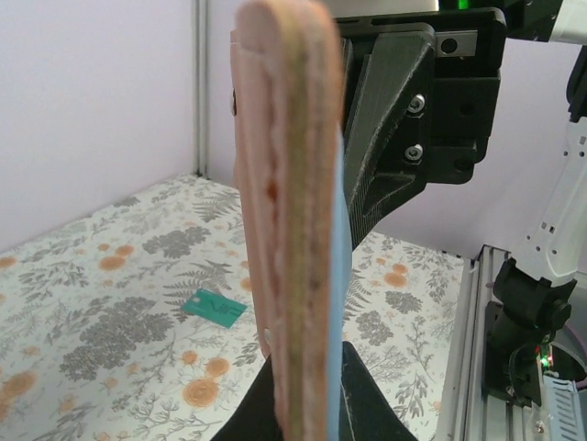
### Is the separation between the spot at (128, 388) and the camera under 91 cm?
yes

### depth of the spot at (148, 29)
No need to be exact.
Around 80 cm.

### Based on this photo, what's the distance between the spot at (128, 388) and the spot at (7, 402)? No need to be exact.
About 12 cm, straight-line.

